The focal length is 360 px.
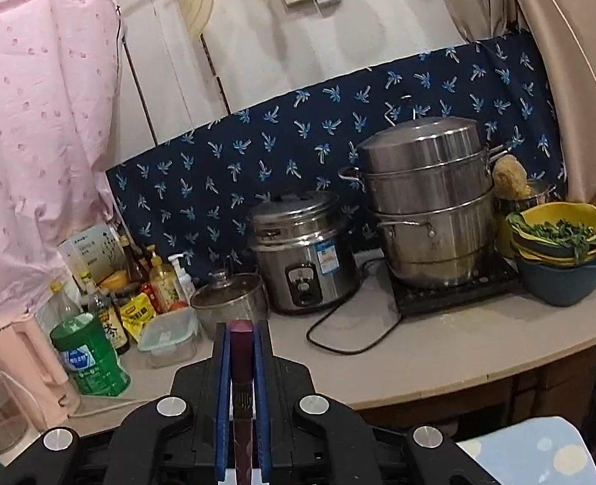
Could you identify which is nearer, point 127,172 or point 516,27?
point 516,27

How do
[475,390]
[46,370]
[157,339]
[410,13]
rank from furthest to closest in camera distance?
1. [410,13]
2. [157,339]
3. [475,390]
4. [46,370]

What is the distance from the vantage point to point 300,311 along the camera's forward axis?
0.886 meters

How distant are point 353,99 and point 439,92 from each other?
25.7 centimetres

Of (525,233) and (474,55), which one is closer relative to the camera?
(525,233)

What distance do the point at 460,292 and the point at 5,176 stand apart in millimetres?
1144

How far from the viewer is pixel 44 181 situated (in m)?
0.857

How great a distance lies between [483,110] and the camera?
0.930 meters

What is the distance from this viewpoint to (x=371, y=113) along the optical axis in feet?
3.202

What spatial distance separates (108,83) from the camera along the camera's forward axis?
41.67 inches

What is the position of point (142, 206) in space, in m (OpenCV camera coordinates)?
(-0.533, -0.125, 1.177)

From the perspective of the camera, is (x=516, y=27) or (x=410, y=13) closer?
(x=516, y=27)

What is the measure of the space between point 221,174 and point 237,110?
8.99 inches

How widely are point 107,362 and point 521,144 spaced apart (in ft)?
3.927

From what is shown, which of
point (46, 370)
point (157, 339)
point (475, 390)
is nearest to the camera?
point (46, 370)

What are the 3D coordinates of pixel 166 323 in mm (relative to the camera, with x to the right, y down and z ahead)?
(-331, 209, 877)

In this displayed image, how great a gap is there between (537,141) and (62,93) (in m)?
1.384

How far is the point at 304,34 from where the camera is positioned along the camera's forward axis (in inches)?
40.53

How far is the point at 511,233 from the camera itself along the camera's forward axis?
733mm

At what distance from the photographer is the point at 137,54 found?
3.582ft

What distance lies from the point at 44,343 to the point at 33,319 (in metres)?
0.053

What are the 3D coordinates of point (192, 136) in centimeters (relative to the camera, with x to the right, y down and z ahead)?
(-31.6, -32.5, 105.8)

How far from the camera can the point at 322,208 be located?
0.844 metres
